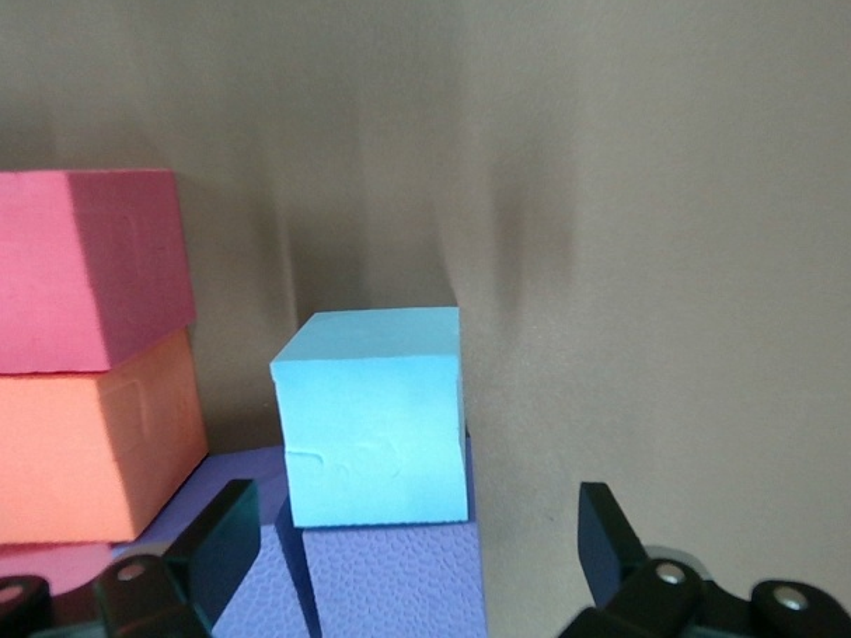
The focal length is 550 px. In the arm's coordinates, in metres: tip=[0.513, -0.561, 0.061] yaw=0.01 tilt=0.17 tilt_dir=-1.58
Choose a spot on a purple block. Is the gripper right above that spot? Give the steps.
Purple block: at (393, 582)
Where the gripper would land: (420, 494)
Gap right in the image ≈ -0.010 m
Gap up in the image ≈ -0.031 m
Image right, in the arm's axes = (cos(yaw), sin(yaw)) = (cos(0.01), sin(0.01)) = (1.000, 0.010)
Image up, in the arm's axes = (-sin(yaw), cos(yaw)) = (-0.010, 1.000)
Move = gap right × image right + gap up × image up = -0.010 × (1.000, 0.010) + (-0.031) × (-0.010, 1.000) = (-0.010, -0.031) m
New position = tip + move = (0.513, -0.561) + (-0.010, -0.031) = (0.503, -0.592) m
Length of the move = √((-0.010)² + (-0.031)²) = 0.033 m
Lined up (within 0.02 m)? 0.033 ≥ 0.02, so no
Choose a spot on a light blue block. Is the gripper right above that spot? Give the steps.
Light blue block: at (372, 417)
Where the gripper would land: (420, 494)
Gap right in the image ≈ -0.014 m
Gap up in the image ≈ 0.027 m
Image right, in the arm's axes = (cos(yaw), sin(yaw)) = (cos(0.01), sin(0.01)) = (1.000, 0.010)
Image up, in the arm's axes = (-sin(yaw), cos(yaw)) = (-0.010, 1.000)
Move = gap right × image right + gap up × image up = -0.014 × (1.000, 0.010) + 0.027 × (-0.010, 1.000) = (-0.014, 0.027) m
New position = tip + move = (0.513, -0.561) + (-0.014, 0.027) = (0.499, -0.534) m
Length of the move = √((-0.014)² + 0.027²) = 0.030 m
Lined up (within 0.02 m)? 0.030 ≥ 0.02, so no
